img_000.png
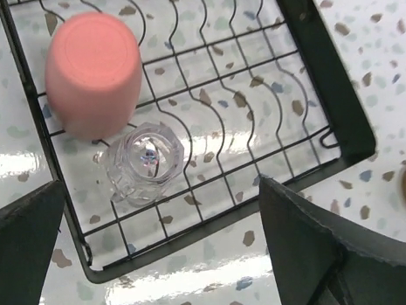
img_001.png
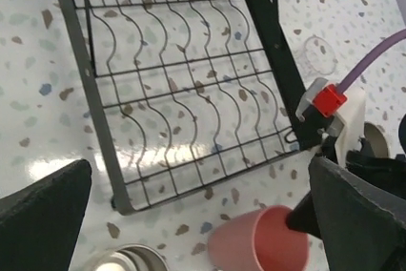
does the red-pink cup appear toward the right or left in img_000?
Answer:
Left
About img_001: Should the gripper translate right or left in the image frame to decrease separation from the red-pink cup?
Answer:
Right
